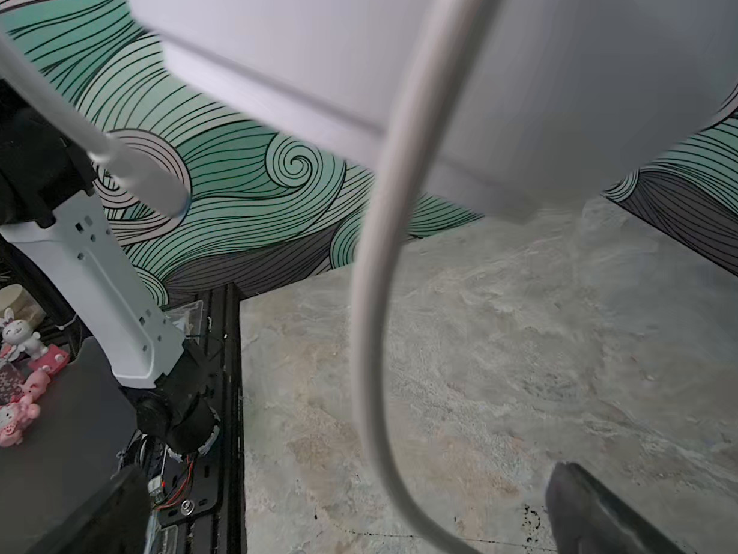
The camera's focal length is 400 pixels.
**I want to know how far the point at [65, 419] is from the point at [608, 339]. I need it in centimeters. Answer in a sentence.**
A string stretched from the point at [65, 419] to the point at [608, 339] would measure 79.4 centimeters.

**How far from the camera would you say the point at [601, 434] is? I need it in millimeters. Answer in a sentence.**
Looking through the camera, the point at [601, 434] is about 468 millimeters away.

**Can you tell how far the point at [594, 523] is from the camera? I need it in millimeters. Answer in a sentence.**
Along the camera's viewing axis, the point at [594, 523] is 76 millimeters out.

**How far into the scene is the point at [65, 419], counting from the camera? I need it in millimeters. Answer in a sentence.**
In this image, the depth of the point at [65, 419] is roughly 609 millimeters.

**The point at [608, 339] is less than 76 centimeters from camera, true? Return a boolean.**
true

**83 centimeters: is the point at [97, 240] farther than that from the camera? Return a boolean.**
false

